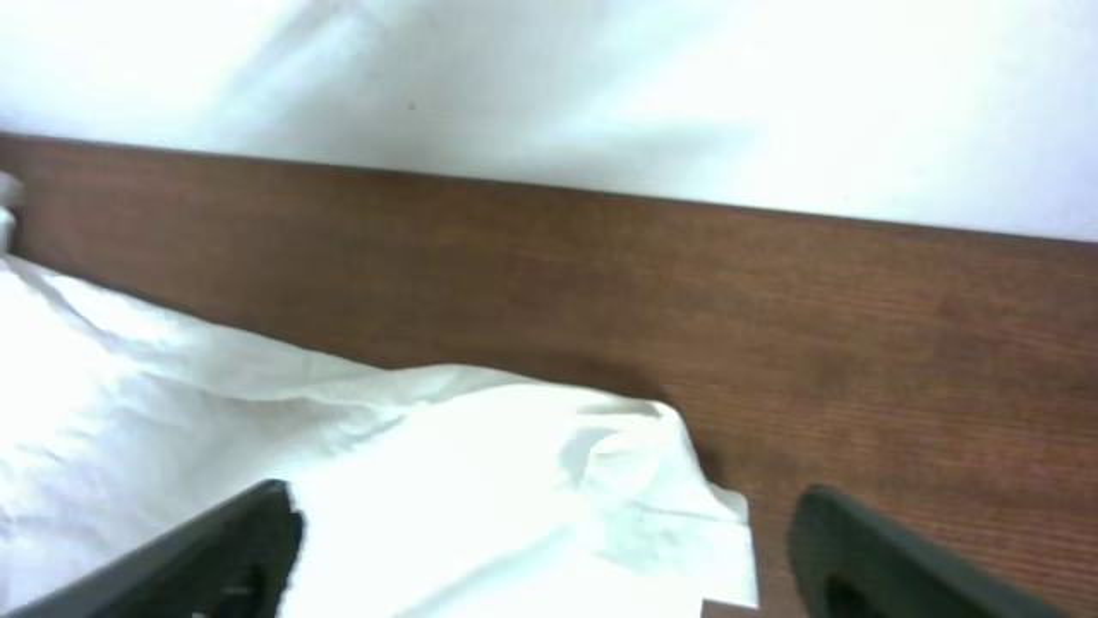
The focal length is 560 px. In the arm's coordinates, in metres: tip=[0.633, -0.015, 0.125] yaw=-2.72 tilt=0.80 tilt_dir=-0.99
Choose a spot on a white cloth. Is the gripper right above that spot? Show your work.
White cloth: at (505, 495)
Spot straight below the gripper: (598, 515)
Error right in the picture ≈ -0.037 m
Error up in the picture ≈ 0.007 m
Picture right, in the arm's axes = (cos(yaw), sin(yaw)) = (cos(-2.72), sin(-2.72)) = (-0.912, -0.409)
Picture up, in the arm's axes = (-sin(yaw), cos(yaw)) = (0.409, -0.912)
Move = error right × picture right + error up × picture up = -0.037 × (-0.912, -0.409) + 0.007 × (0.409, -0.912) = (0.037, 0.009) m
Target = tip + move = (0.633, -0.015) + (0.037, 0.009) = (0.670, -0.006) m
Distance to move = √(0.037² + 0.009²) = 0.038 m
Lined up (within 0.02 m)? 0.038 ≥ 0.02, so no
